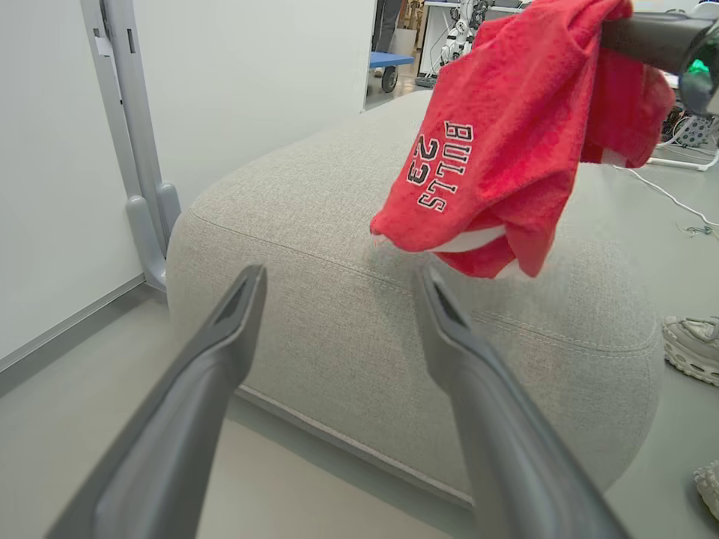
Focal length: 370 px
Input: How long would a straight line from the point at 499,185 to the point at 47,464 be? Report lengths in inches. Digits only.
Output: 25.4
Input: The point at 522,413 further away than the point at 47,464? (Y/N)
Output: N
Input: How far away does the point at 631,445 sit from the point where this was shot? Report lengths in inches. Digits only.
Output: 13.2
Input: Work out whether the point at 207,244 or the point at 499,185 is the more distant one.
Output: point at 207,244
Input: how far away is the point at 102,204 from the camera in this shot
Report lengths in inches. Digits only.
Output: 22.3
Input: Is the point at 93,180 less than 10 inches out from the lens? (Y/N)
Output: N
